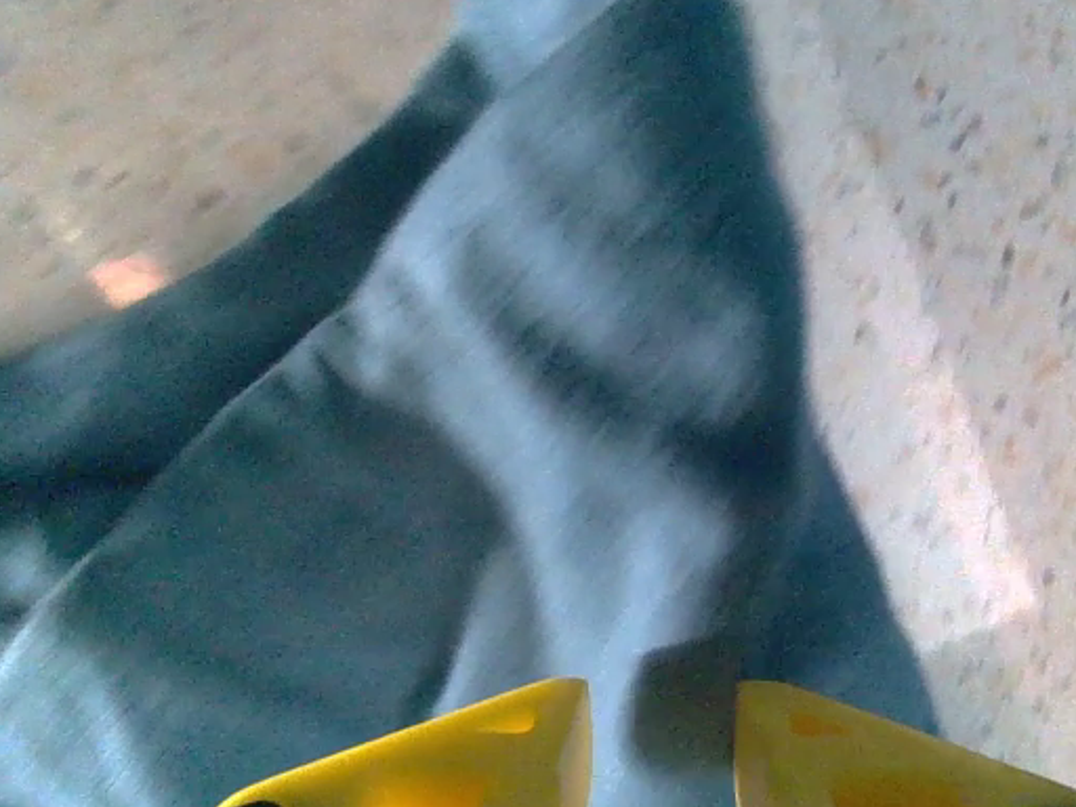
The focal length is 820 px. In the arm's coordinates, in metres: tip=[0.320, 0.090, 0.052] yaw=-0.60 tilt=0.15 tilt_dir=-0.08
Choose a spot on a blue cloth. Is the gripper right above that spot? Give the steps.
Blue cloth: pixel (568, 402)
Going straight down, the gripper lands at: (637, 578)
Offset right in the picture ≈ -0.009 m
Offset up in the picture ≈ 0.027 m
Picture right, in the arm's axes = (cos(yaw), sin(yaw)) = (cos(-0.60), sin(-0.60)) = (0.825, -0.565)
Picture up, in the arm's axes = (-sin(yaw), cos(yaw)) = (0.565, 0.825)
Move = offset right * picture right + offset up * picture up = -0.009 * (0.825, -0.565) + 0.027 * (0.565, 0.825) = (0.008, 0.027) m
Goal = tip + move = (0.320, 0.090) + (0.008, 0.027) = (0.328, 0.117) m
Length of the move = sqrt(0.008^2 + 0.027^2) = 0.028 m
Lined up (within 0.02 m)? 0.028 >= 0.02, so no
